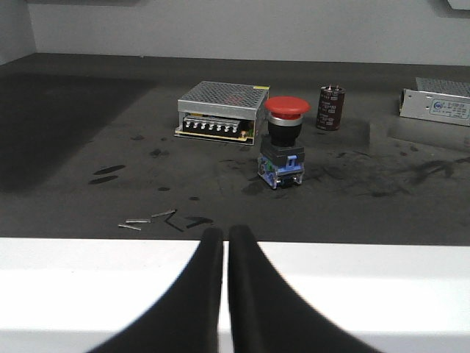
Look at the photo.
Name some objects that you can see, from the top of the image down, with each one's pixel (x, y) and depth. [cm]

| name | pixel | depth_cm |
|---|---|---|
| black cylindrical capacitor | [331, 99] | 45.0 |
| silver metal power supply | [435, 100] | 50.0 |
| red emergency stop button | [283, 107] | 29.9 |
| silver metal power supply | [230, 112] | 42.0 |

